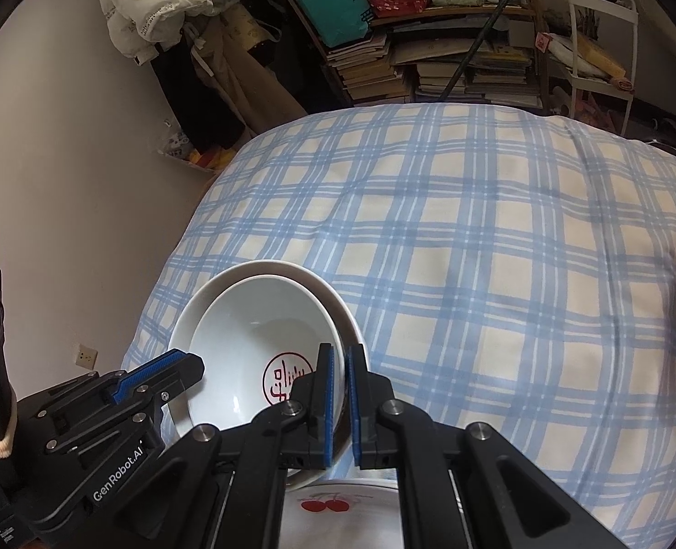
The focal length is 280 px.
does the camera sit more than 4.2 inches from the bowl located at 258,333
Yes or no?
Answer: yes
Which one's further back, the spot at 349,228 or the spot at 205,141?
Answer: the spot at 205,141
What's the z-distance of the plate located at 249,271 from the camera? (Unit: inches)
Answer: about 6 inches
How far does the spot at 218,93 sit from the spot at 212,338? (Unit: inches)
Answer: about 35 inches
